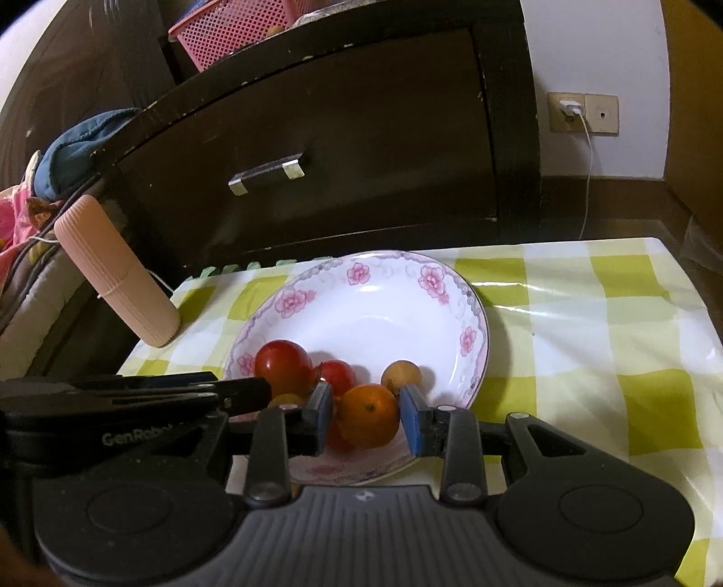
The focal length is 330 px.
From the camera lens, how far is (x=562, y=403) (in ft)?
0.55

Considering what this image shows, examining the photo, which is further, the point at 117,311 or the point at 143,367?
the point at 143,367

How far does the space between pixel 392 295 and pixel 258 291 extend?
155 millimetres

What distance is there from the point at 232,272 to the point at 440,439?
1.173 ft

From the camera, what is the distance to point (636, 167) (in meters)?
0.54

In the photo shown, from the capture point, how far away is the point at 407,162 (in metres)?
0.30

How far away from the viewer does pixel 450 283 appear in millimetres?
225

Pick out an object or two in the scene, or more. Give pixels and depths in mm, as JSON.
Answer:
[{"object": "flowered plate", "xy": [452, 289], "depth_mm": 222}, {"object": "small orange", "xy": [368, 420], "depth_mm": 136}]

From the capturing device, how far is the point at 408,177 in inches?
12.41

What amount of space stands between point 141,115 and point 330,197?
0.853ft

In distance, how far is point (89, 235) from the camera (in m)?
0.24

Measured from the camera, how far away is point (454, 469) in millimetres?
66

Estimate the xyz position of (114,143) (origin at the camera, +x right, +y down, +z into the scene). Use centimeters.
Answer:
(-32.9, -22.7, 31.1)

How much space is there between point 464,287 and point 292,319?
0.458 feet

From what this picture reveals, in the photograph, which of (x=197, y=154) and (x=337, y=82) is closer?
(x=337, y=82)

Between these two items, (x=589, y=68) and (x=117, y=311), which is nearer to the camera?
(x=117, y=311)

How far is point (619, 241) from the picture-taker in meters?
0.22

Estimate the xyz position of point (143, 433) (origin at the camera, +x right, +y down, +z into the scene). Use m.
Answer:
(-0.072, 0.039, 0.088)
